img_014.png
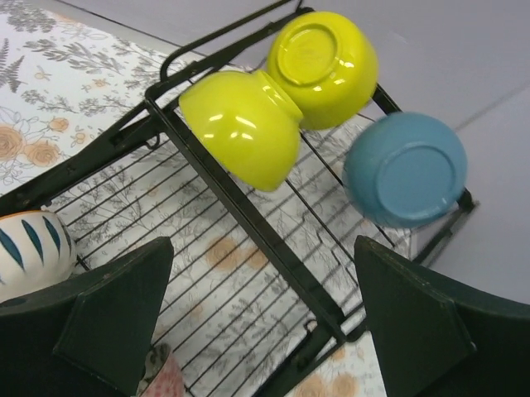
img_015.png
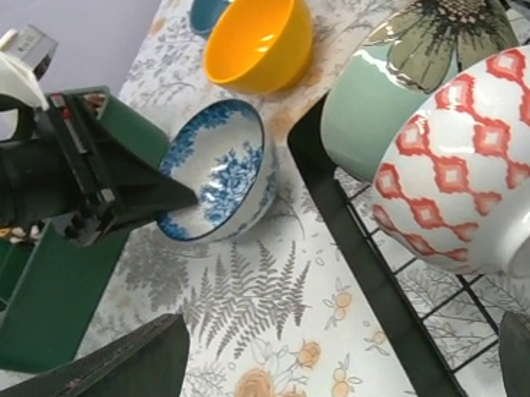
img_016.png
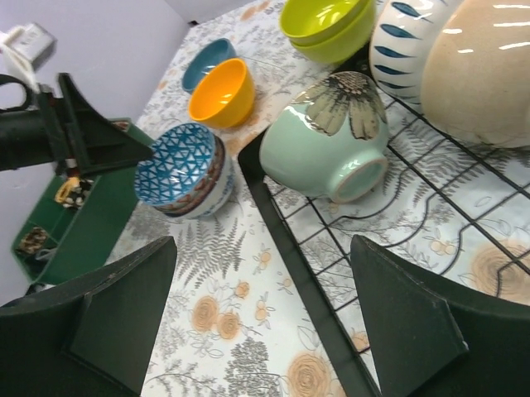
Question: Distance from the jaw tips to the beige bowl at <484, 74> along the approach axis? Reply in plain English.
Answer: Along the tool axis, the beige bowl at <484, 74> sits beyond the tool tip by 0.094 m.

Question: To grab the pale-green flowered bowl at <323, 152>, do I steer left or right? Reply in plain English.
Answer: To bring the tool in line with the pale-green flowered bowl at <323, 152>, nudge it right.

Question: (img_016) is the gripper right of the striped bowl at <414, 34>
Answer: no

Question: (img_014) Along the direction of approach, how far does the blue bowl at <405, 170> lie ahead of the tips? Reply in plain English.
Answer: The gripper's remaining advance to be level with the blue bowl at <405, 170> is 0.123 m.

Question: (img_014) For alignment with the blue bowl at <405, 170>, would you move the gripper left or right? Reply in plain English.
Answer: The blue bowl at <405, 170> is positioned to the gripper's right.

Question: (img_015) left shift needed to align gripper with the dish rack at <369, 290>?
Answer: no

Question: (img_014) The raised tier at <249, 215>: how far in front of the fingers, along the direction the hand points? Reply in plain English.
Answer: Ignoring sideways offset, the raised tier at <249, 215> is ahead of the fingertips along the tool axis by 0.078 m.

